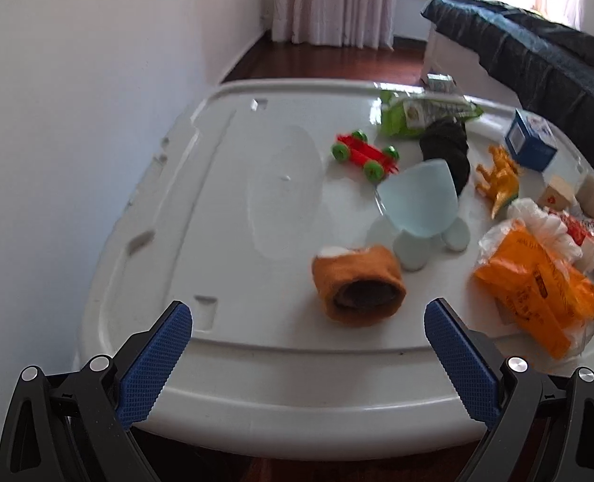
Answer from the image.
If you measured from the camera, would the orange plastic bag located at column 539, row 291 or the red toy car located at column 364, row 154 be closer? orange plastic bag
Distance from camera: which is greater, the point at column 464, row 184 or the pale blue cup located at column 419, row 201? point at column 464, row 184
What's the distance to the orange sock located at column 357, row 288 from the camera position, in mm? Leave out the unit. 162
The green wrapper located at column 421, row 116 is how far from the camera, in mm? Leave out the unit. 293
Of the point at column 397, row 15 and the point at column 315, row 195, is the latter farther from the camera? Nope.
Which one is closer to the lens, the black sock located at column 447, row 149 or the point at column 456, row 114, in this image? black sock located at column 447, row 149
